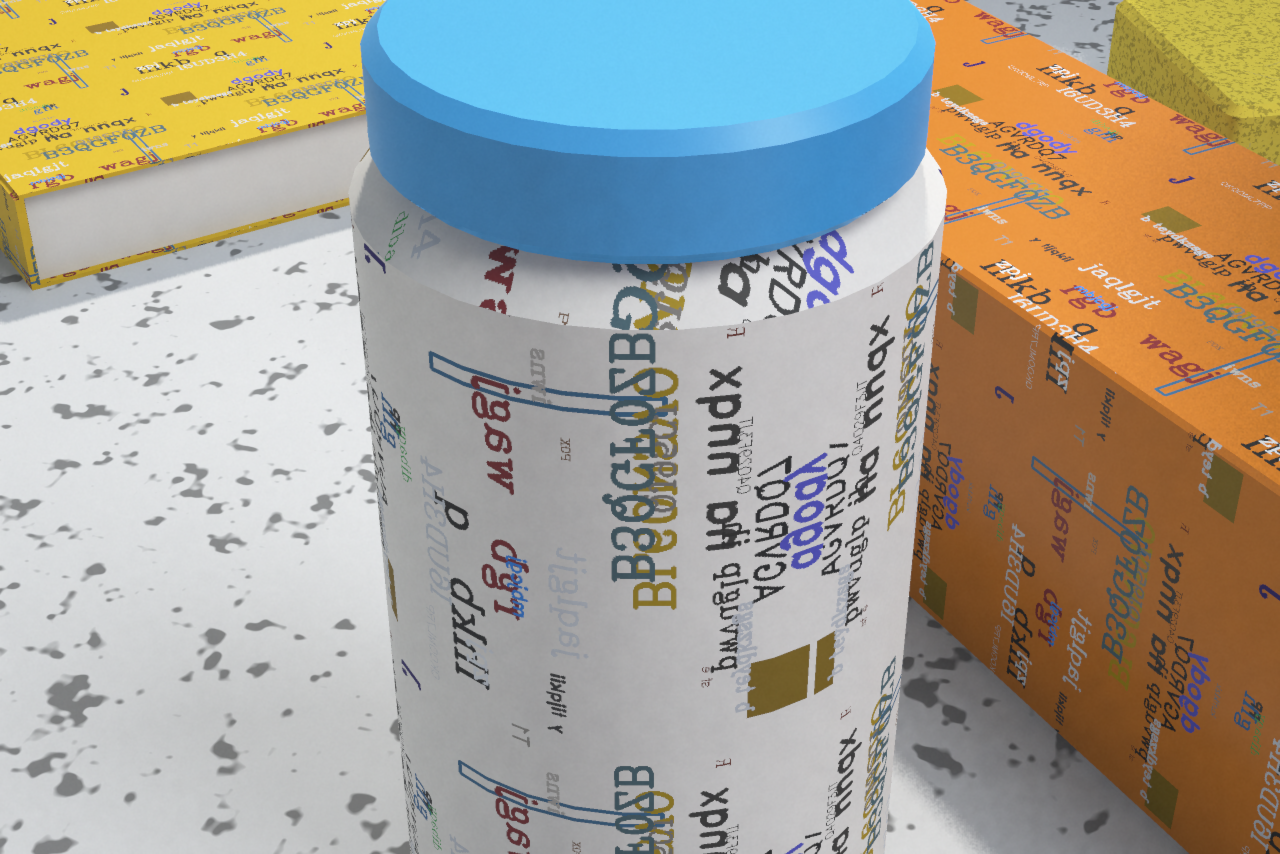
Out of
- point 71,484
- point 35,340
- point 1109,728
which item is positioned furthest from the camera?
point 35,340

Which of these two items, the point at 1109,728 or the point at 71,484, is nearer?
the point at 1109,728

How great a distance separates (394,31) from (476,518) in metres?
0.054

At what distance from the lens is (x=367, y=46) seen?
212 millimetres

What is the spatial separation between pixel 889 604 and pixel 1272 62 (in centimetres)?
25.8

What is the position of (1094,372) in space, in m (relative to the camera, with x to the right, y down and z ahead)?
(0.064, -0.008, 0.275)

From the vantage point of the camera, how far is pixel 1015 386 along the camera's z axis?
292 millimetres

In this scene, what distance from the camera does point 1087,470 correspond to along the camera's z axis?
282mm

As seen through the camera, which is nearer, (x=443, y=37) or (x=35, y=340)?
(x=443, y=37)

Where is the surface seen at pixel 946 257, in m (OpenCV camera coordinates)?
(0.047, -0.026, 0.300)

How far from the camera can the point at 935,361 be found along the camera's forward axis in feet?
1.016

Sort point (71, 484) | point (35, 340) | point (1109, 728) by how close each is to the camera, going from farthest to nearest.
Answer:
point (35, 340) → point (71, 484) → point (1109, 728)

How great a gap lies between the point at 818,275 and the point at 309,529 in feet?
0.574

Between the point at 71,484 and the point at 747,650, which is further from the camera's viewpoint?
the point at 71,484

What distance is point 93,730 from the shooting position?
12.20 inches

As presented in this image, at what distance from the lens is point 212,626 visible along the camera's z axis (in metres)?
0.332

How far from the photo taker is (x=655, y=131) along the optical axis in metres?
0.191

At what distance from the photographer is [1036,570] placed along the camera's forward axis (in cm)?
30.1

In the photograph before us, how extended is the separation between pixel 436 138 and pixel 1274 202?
0.171 m

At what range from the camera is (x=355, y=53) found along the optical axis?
1.582ft

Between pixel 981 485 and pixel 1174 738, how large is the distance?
0.050 metres

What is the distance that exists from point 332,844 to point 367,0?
28.5cm

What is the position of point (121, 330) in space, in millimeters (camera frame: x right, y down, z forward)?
(-111, -21, 415)
